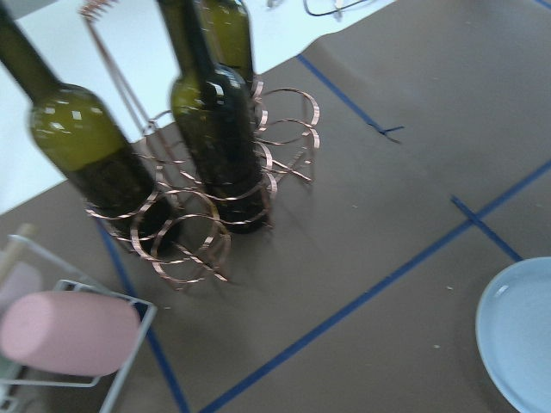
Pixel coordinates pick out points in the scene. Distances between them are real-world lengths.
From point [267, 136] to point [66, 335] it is 14.8 inches.
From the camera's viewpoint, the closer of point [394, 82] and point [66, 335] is point [66, 335].
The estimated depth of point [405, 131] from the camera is 22.7 inches.
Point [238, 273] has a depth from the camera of 19.6 inches.
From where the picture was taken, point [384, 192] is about 20.9 inches away.
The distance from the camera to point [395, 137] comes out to 22.6 inches.
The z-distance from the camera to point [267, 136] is 23.4 inches.
